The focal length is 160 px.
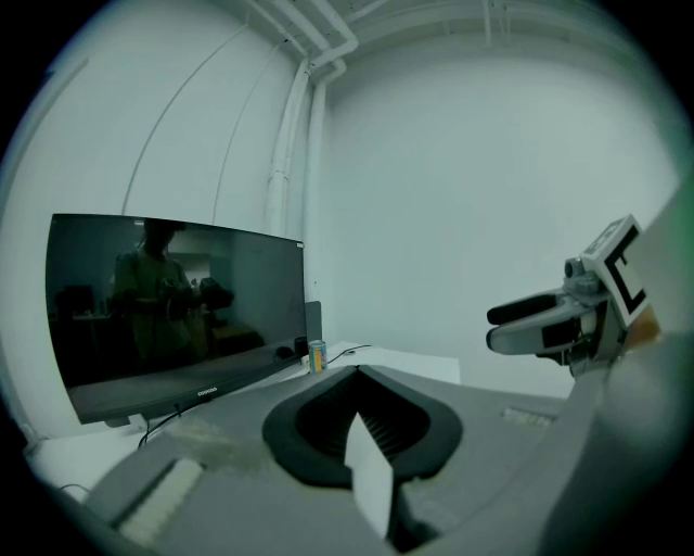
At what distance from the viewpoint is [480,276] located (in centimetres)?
59.2

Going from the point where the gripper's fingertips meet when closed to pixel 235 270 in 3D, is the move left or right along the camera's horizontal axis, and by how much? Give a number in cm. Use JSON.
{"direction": "left", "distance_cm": 26.5}

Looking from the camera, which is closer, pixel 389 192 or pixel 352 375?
pixel 352 375

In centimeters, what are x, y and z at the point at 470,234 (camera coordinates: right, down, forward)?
(52.3, -20.6, 61.1)

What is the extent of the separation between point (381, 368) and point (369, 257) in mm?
773

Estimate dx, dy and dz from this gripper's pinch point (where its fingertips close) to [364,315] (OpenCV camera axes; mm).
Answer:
(68, 131, 749)

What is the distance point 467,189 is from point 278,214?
32.81 inches

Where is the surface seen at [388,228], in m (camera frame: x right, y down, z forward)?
(0.193, -0.265, 0.795)

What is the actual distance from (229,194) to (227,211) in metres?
0.07

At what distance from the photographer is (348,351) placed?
0.75 metres

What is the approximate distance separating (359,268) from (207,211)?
71.5 centimetres

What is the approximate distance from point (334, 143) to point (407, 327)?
1283 millimetres

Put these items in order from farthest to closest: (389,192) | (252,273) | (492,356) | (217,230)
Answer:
(389,192), (492,356), (252,273), (217,230)

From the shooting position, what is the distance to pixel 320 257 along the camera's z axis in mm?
868

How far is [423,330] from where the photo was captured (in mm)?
710

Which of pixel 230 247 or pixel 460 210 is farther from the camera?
pixel 460 210

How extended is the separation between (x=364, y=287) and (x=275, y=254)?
0.54 m

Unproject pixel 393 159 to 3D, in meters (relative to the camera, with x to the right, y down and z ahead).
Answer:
(0.235, -0.676, 0.771)

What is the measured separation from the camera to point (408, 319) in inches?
29.39

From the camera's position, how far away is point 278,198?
1.871ft

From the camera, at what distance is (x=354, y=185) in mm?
891

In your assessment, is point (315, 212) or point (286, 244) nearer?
point (286, 244)

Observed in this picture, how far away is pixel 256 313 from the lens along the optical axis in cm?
36.4

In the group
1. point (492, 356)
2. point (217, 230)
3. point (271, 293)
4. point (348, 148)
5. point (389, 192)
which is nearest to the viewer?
point (217, 230)

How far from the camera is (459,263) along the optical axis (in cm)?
63.7

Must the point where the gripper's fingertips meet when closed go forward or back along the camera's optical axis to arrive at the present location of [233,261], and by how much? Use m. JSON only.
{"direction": "forward", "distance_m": 0.210}

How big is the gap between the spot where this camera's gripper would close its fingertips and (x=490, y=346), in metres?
0.12
